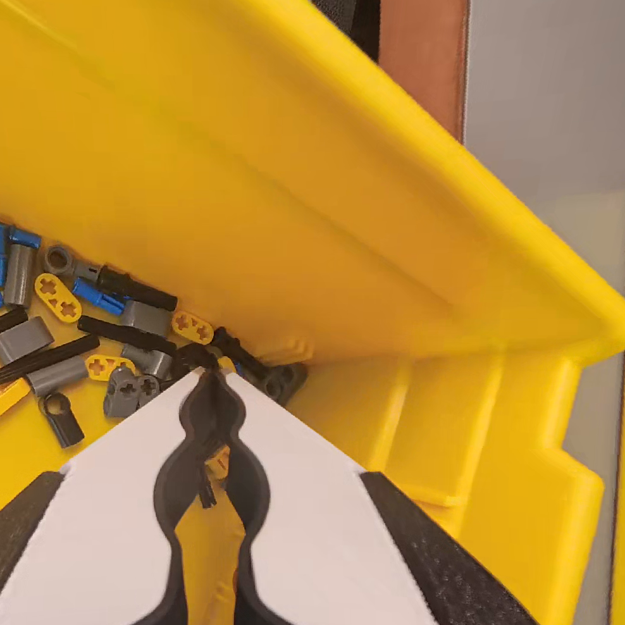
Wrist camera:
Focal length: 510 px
In terms of depth, which comes first from the camera: pixel (x=588, y=450) or pixel (x=534, y=529)? Tell me briefly. Answer: Checking pixel (x=588, y=450) against pixel (x=534, y=529), the one with less depth is pixel (x=534, y=529).
In terms of depth, which comes first from the camera: pixel (x=53, y=532) or pixel (x=259, y=435)? Tell me briefly. Answer: Checking pixel (x=53, y=532) against pixel (x=259, y=435), the one with less depth is pixel (x=53, y=532).
In terms of depth, which comes first from the camera: pixel (x=617, y=525) or pixel (x=223, y=381)? Tell me briefly. Answer: Checking pixel (x=617, y=525) against pixel (x=223, y=381), the one with less depth is pixel (x=223, y=381).
Is the separation between pixel (x=400, y=522) and the camera under 0.052 meters? Answer: No.
what's the real distance pixel (x=588, y=450) to pixel (x=259, y=435)
Tell me briefly. Answer: The real-world distance between pixel (x=588, y=450) and pixel (x=259, y=435) is approximately 0.140 meters.
